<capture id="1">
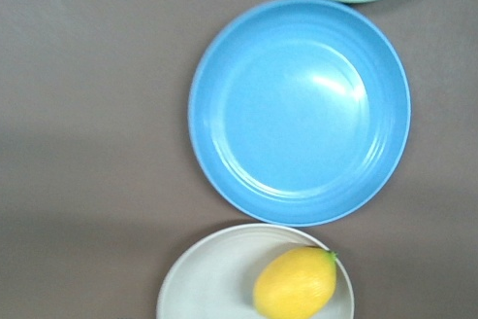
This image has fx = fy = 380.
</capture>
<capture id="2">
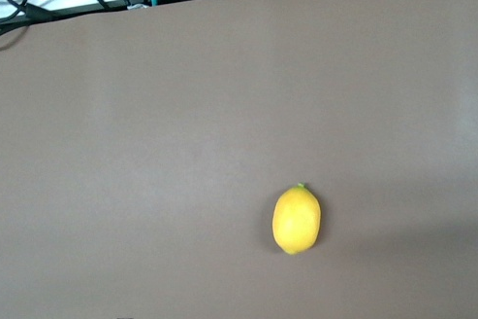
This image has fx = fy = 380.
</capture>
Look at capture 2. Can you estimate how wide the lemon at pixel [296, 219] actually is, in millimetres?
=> Just about 64 mm.
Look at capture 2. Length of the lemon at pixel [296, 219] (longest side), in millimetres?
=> I make the lemon at pixel [296, 219] about 90 mm.
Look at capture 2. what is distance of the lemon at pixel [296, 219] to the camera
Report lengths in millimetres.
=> Maybe 483 mm.
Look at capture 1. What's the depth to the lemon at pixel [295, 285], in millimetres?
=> I'd say 331 mm.
